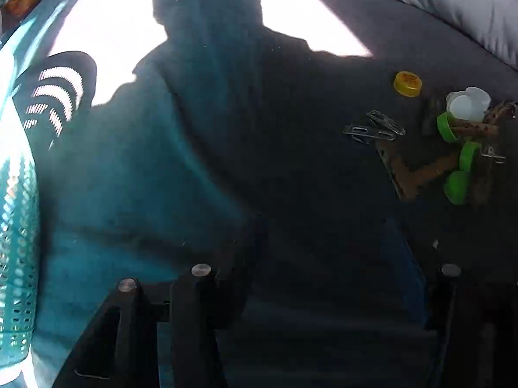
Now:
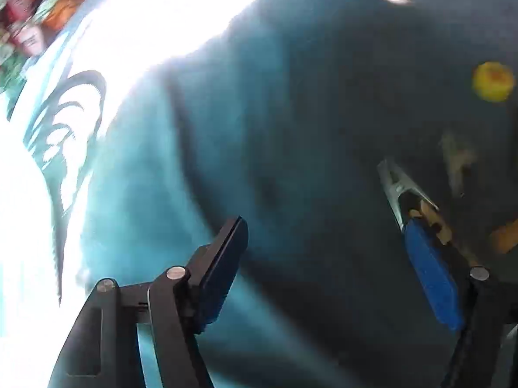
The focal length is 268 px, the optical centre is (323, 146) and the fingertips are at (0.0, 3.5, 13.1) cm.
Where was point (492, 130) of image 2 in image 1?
[405, 113]
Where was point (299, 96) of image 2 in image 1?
[270, 84]
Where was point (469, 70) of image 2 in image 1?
[390, 75]
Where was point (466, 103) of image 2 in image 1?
[387, 96]
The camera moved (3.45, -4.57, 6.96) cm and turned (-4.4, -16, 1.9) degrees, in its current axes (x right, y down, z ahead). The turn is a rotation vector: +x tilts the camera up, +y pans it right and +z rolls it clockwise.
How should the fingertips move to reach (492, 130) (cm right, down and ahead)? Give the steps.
Match in image 1: (405, 113)
Lens distortion: noticeable, but triangulation still works here
With the camera's turn undone = (405, 113) rotated by (4.4, 16, -1.9) degrees = (497, 81)
Parallax in y = 81 - 130 = -49 px
Pixels from centre = 81 - 146 = -65 px
Depth = (focal length * move down - pixels from centre * move ahead) / parallax = (268 * (-4.57) - (-65) * 6.96) / (-49) = (-1224.76 - (-452.4)) / (-49) = -772.36 / (-49) = 15.8 cm
Right of the camera ≈ 11.7 cm
Down from the camera ≈ -1.1 cm
From the fingertips = (right, down, depth) - fingertips = (11.7, -1.1, 15.8) - (0.0, 3.5, 13.1) = (11.7, -4.6, 2.7) cm
Between the fingers? no
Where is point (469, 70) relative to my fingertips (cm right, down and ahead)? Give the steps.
Match in image 1: (390, 75)
Lens distortion: too large to triangulate
Depth ≈ 18.3 cm
Right of the camera ≈ 11.5 cm
Down from the camera ≈ -6.1 cm
From the fingertips = (right, down, depth) - fingertips = (11.5, -6.1, 18.3) - (0.0, 3.5, 13.1) = (11.5, -9.6, 5.2) cm
Between the fingers? no
